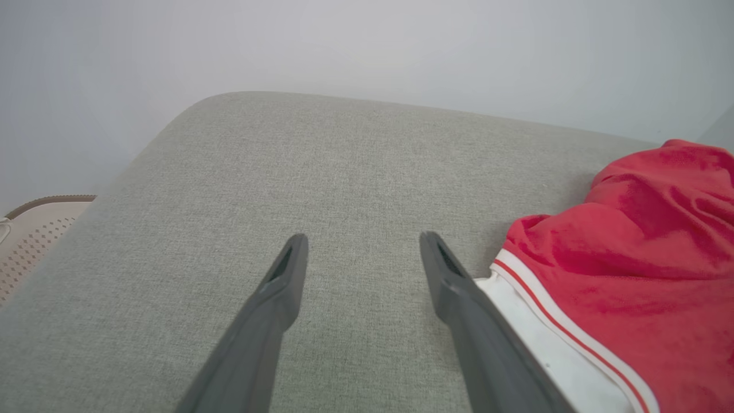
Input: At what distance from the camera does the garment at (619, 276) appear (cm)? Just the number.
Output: 18.4
